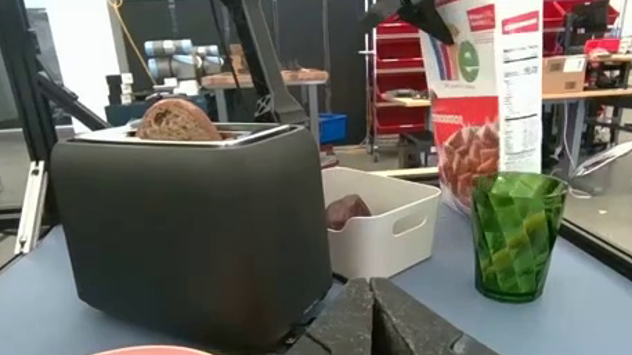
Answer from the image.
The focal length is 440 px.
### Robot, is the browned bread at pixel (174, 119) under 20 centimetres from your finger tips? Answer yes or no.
No.

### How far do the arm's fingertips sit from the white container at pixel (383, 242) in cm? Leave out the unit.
35.4

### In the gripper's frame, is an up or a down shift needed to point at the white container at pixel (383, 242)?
down

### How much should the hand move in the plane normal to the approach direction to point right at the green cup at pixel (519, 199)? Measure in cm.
16.1 to the right, 6.6 down

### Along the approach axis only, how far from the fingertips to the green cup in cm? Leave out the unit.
27.4

